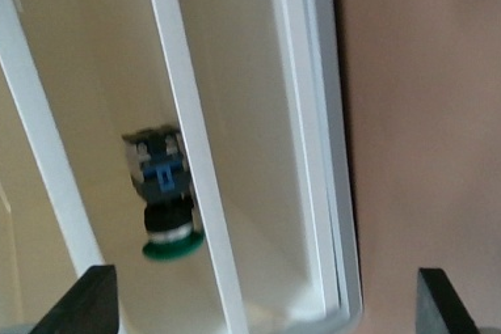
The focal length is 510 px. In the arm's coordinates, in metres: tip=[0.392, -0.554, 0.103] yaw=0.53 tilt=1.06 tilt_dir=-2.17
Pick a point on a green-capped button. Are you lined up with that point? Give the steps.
Green-capped button: pixel (167, 201)
Going straight down, the gripper lands at: (496, 183)
Gap right in the image ≈ -0.145 m
Gap up in the image ≈ -0.060 m
Image right, in the arm's axes = (cos(yaw), sin(yaw)) = (cos(0.53), sin(0.53)) = (0.863, 0.506)
Image up, in the arm's axes = (-sin(yaw), cos(yaw)) = (-0.506, 0.863)
Move = gap right * image right + gap up * image up = -0.145 * (0.863, 0.506) + (-0.060) * (-0.506, 0.863) = (-0.095, -0.125) m
Goal = tip + move = (0.392, -0.554) + (-0.095, -0.125) = (0.297, -0.679) m
Distance to move = sqrt((-0.095)^2 + (-0.125)^2) = 0.157 m
Lined up (within 0.02 m)? 0.157 >= 0.02, so no
